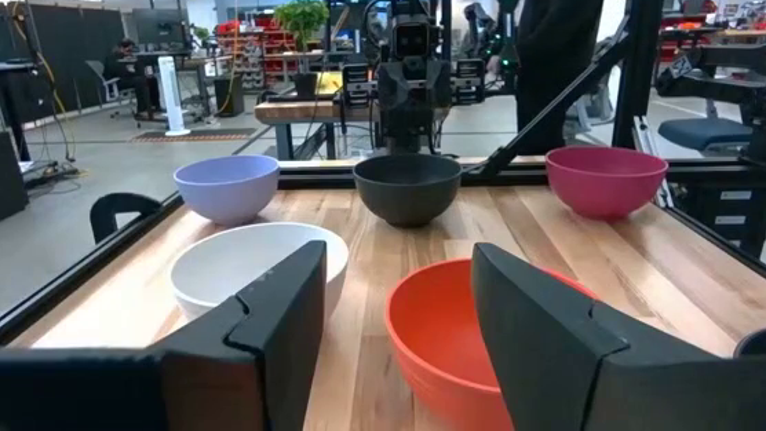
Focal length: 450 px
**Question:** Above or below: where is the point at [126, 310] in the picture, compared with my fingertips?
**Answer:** Below.

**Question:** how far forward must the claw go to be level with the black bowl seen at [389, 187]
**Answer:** Approximately 42.6 cm.

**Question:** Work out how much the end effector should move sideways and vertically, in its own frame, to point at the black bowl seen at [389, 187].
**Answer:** Right 1.6 cm, down 13.6 cm.

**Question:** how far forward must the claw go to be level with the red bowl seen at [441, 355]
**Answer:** Approximately 18.7 cm.

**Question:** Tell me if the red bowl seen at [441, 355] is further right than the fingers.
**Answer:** Yes.

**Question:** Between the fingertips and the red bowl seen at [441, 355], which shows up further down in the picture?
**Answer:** The red bowl seen at [441, 355].

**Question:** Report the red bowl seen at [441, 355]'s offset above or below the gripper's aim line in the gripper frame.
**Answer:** Down 18.9 cm.

